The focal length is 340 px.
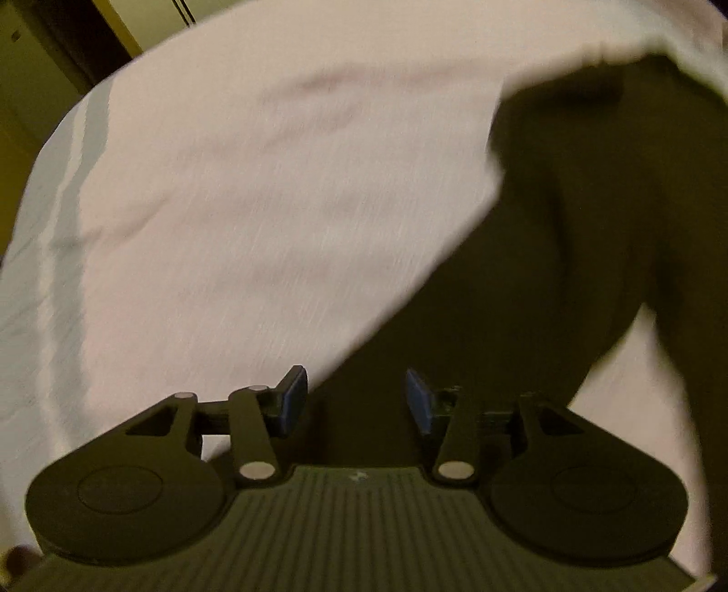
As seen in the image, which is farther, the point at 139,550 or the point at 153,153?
the point at 153,153

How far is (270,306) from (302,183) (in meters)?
0.101

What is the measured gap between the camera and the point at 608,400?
15.1cm

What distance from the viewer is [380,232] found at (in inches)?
8.70

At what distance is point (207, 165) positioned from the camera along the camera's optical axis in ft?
0.932

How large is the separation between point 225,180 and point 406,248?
0.175 meters

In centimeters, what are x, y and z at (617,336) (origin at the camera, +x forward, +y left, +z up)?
(15.8, -14.8, -1.8)

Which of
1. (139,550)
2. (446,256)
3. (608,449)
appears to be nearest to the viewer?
(139,550)

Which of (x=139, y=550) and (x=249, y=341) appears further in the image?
(x=249, y=341)

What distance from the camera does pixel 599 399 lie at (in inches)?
6.02

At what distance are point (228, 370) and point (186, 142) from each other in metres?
0.260

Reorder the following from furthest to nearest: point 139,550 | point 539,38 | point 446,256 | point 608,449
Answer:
point 539,38 > point 446,256 > point 608,449 > point 139,550

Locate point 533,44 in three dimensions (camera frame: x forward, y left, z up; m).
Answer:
(0.280, -0.205, 0.310)

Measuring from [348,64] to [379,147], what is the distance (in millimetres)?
143

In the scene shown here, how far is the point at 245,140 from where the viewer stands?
284 mm

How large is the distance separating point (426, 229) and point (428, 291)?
44 mm

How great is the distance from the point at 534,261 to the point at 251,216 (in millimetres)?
203

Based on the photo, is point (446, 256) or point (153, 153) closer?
point (446, 256)

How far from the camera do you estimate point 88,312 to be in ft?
0.910

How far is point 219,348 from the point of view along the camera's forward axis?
21.9 centimetres

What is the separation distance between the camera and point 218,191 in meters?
0.268

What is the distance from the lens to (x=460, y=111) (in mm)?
248

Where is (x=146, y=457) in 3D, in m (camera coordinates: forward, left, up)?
(0.060, 0.048, -0.034)
